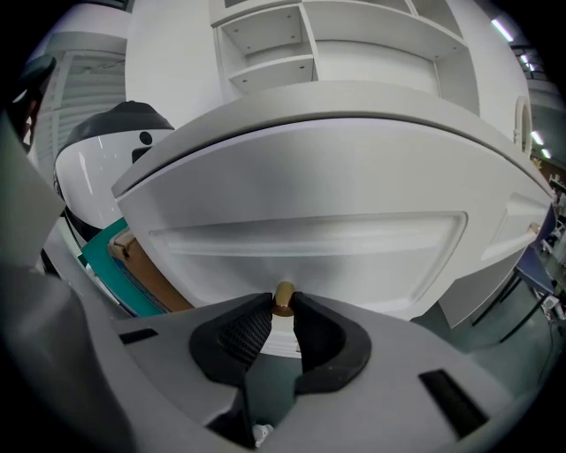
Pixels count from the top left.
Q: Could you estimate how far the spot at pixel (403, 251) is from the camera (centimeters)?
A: 7.5 cm
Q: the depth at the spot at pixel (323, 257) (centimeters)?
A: 8.9 cm
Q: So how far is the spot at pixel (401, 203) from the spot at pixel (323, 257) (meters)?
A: 0.059 m
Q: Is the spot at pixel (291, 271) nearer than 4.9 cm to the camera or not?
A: no
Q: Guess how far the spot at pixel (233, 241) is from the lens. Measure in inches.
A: 3.8 in
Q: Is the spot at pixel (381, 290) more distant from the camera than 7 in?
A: no
